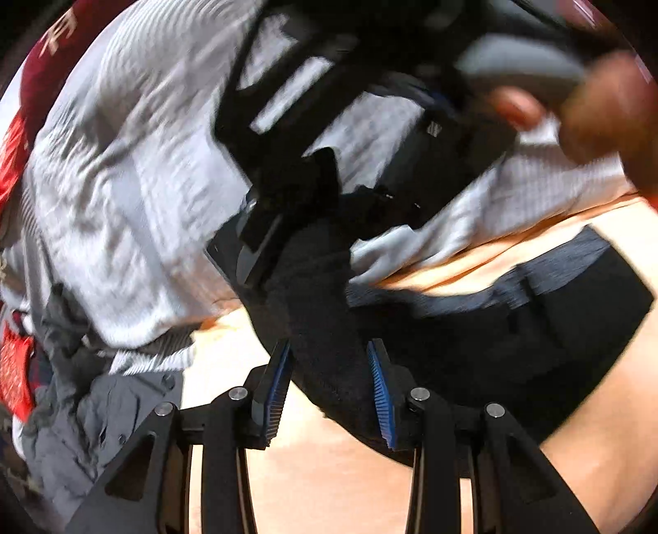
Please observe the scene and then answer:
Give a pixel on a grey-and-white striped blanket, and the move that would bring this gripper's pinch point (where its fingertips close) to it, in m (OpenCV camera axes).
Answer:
(123,185), offset (-0.257, -0.148, 0.095)

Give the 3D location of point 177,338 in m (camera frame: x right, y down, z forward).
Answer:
(-0.228, 0.096, 0.326)

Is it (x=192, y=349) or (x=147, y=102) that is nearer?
(x=147, y=102)

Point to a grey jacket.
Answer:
(103, 410)

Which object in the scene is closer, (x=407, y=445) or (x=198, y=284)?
(x=407, y=445)

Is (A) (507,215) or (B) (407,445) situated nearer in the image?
(B) (407,445)

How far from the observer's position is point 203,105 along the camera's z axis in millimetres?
210

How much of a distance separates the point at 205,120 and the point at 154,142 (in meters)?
0.070

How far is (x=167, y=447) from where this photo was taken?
4.9cm

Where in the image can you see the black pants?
[472, 349]

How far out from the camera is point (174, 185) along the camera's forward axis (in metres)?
0.233

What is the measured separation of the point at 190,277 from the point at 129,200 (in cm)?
13.2

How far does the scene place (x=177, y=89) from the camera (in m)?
0.193

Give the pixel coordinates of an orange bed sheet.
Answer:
(329,484)

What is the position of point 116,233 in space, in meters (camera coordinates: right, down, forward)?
(-0.277, -0.055, 0.243)

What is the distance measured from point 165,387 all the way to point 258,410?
1.049 ft

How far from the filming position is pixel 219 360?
289mm

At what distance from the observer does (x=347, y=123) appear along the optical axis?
0.224 meters

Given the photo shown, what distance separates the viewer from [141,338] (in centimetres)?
30.4

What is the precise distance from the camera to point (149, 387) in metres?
0.288

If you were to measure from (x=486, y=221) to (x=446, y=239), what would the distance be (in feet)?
0.190
